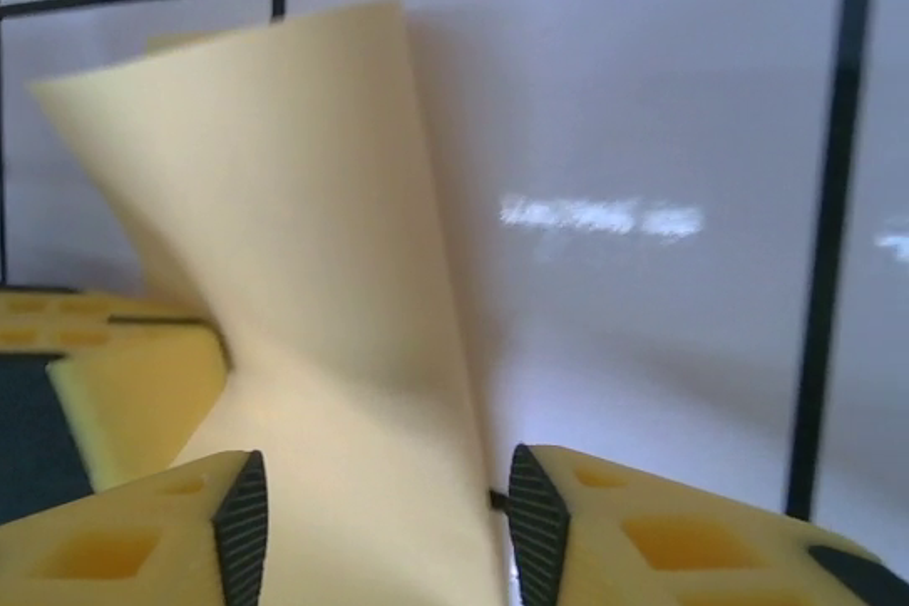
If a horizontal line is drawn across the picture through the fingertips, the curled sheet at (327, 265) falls above it.
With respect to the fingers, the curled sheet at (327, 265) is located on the left.
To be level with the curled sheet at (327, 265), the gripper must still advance 1.9 in.
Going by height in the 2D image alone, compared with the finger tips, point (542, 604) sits lower.
